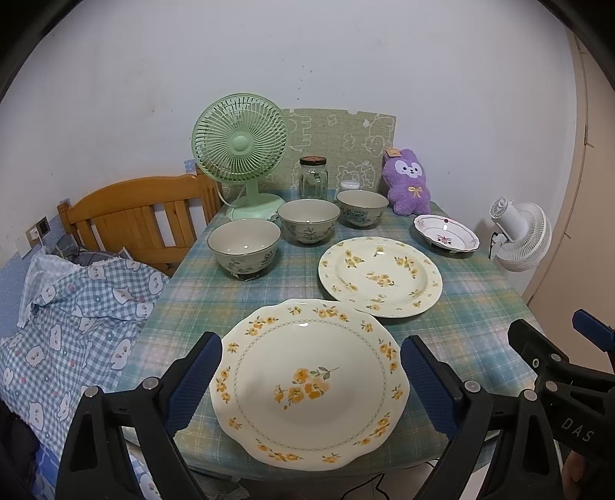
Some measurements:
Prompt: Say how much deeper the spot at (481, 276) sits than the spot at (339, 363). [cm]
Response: 14.1

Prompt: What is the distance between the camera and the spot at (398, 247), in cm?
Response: 42.9

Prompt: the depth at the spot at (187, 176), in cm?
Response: 65.9

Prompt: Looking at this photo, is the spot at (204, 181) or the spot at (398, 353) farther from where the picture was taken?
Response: spot at (204, 181)

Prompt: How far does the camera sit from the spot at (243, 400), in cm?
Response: 21.7

